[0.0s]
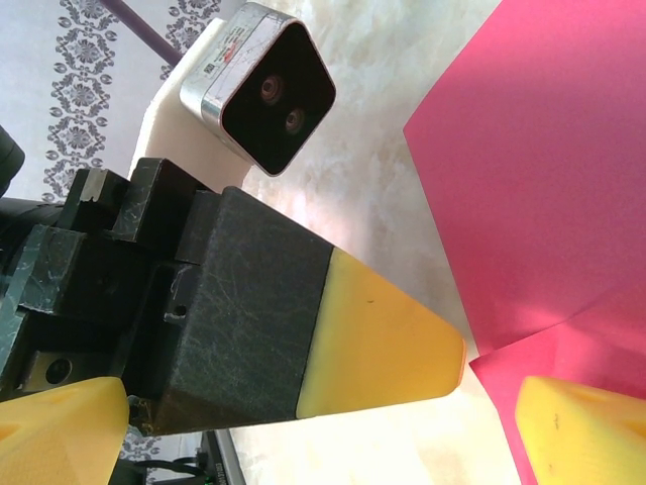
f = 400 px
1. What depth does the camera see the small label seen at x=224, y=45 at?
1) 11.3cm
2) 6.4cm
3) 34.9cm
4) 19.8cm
1)
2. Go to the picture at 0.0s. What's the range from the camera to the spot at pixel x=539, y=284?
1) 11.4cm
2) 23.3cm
1)
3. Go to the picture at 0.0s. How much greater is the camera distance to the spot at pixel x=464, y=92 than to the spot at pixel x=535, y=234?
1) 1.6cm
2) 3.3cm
2)
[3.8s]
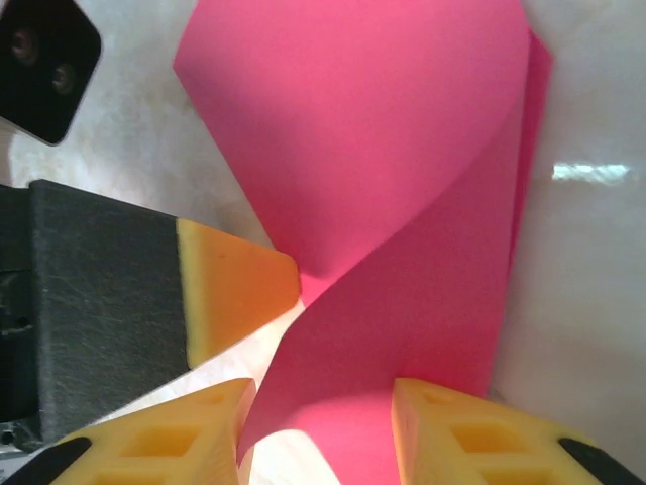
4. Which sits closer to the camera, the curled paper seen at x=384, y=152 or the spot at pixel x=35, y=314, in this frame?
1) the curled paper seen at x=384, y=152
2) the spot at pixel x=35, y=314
2)
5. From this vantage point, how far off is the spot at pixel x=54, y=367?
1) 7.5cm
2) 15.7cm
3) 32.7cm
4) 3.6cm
1)
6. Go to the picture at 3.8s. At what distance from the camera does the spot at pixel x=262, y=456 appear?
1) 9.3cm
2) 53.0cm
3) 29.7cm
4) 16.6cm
4)
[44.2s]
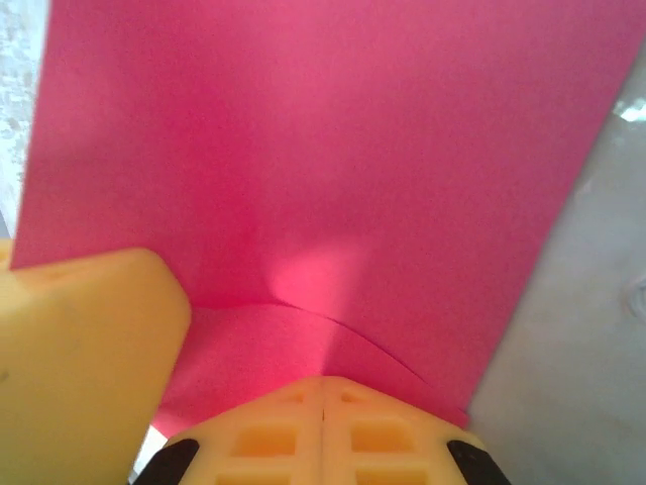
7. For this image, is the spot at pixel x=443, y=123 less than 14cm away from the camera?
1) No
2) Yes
2)
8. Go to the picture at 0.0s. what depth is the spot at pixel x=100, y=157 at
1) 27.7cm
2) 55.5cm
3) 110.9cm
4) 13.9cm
2)
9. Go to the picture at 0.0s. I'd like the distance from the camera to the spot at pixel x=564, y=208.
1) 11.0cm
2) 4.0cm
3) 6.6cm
1)
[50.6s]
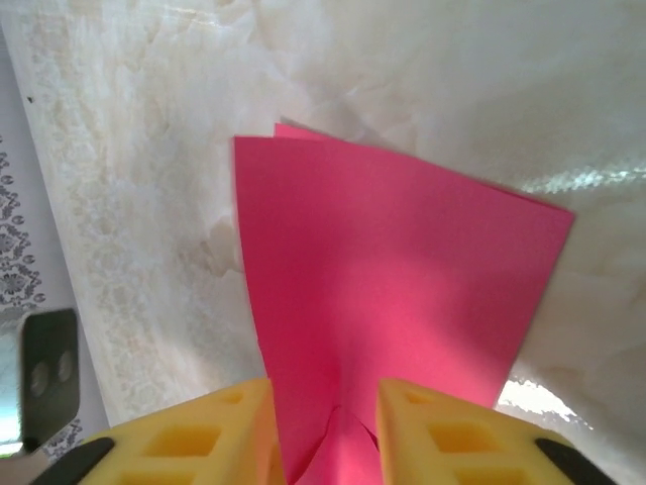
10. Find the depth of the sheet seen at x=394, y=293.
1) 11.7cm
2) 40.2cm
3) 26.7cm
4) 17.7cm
1)
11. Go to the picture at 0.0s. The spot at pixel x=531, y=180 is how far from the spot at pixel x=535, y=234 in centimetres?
1.7cm.
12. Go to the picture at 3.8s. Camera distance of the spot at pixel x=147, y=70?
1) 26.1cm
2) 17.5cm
2)
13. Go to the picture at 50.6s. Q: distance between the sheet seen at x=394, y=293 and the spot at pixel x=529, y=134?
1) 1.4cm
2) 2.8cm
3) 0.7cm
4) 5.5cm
4)
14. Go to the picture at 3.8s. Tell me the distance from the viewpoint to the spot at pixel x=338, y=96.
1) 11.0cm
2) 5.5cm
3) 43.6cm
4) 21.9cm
1)
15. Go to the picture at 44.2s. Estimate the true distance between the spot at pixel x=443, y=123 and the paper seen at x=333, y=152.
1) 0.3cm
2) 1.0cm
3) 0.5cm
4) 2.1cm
4)
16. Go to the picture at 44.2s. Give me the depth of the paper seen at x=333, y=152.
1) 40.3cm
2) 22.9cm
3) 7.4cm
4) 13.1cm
3)
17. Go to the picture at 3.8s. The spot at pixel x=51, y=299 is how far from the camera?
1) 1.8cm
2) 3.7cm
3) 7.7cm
3)
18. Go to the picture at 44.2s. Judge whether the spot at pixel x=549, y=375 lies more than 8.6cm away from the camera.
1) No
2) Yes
1)
